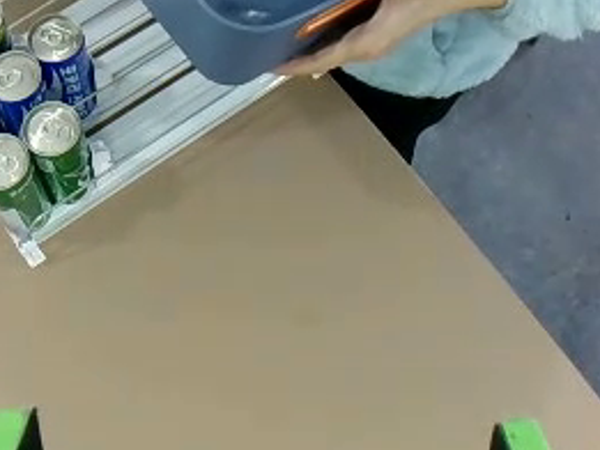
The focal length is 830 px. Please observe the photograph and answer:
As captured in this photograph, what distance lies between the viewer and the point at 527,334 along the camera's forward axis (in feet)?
2.716

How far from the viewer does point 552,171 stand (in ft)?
6.254

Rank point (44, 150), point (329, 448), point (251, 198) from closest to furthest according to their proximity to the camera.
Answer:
point (44, 150) → point (329, 448) → point (251, 198)

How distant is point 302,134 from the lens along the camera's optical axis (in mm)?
864

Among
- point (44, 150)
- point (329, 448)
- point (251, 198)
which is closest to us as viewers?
point (44, 150)

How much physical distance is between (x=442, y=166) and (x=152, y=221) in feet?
3.828

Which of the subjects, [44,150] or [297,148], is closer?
[44,150]

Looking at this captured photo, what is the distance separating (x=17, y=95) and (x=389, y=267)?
0.399 meters

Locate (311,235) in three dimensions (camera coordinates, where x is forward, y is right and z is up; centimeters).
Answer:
(83.1, 1.2, -1.0)

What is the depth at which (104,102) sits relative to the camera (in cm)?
84.6

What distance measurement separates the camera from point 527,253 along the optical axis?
1836 millimetres

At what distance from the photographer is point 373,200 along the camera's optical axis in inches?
33.50

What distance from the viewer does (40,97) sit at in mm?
708

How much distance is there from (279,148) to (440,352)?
0.875 feet

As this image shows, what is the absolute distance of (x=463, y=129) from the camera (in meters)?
1.906

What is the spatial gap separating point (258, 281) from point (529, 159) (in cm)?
126.1

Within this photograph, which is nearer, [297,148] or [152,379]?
[152,379]

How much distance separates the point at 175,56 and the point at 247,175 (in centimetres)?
15.7

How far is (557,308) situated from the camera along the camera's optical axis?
1.804 meters

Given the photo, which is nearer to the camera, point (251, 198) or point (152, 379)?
point (152, 379)

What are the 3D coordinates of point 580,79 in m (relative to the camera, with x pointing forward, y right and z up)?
(1.994, 0.715, 0.366)

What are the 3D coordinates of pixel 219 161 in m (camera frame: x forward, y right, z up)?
(0.844, -0.082, 0.065)

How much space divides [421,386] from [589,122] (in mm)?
1368
